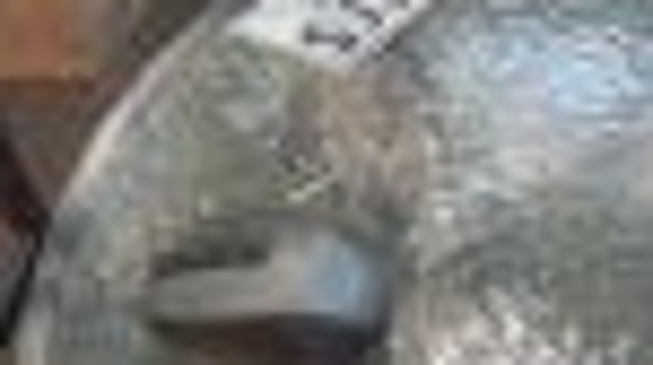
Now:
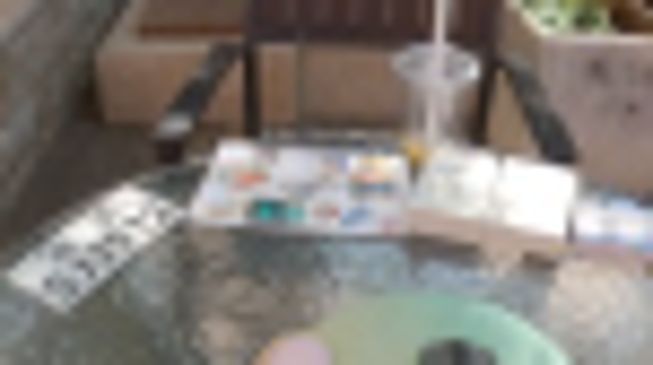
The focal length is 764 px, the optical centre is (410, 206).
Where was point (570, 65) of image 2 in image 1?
out of view
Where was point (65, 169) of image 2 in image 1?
out of view
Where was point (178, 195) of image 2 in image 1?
out of view
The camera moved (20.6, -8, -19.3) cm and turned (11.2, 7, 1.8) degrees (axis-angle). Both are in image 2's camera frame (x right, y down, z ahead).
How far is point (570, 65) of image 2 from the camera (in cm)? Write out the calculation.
Match in image 1: out of view, so can't triangulate
Estimated depth ~ 189.7 cm
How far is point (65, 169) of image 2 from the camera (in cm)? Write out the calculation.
Match in image 1: out of view, so can't triangulate
Estimated depth ~ 214.0 cm
